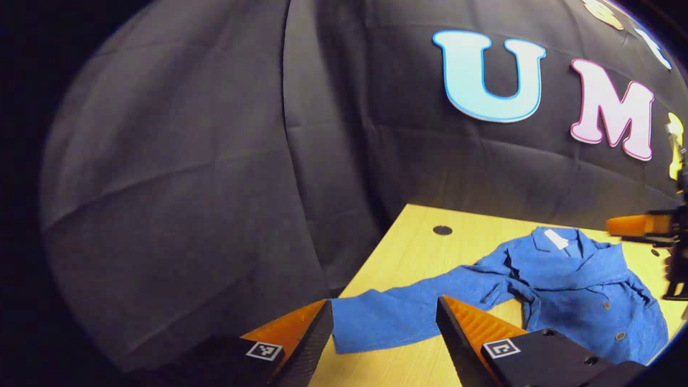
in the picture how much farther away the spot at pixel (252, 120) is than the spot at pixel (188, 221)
11.2 cm

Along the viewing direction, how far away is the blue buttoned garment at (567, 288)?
25.4 cm

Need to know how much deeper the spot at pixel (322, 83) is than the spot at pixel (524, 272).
29.5 cm

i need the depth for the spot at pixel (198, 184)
50.1 cm

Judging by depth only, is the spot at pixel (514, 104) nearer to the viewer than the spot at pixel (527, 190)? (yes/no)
Yes

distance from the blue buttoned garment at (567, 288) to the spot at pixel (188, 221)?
88.4 cm

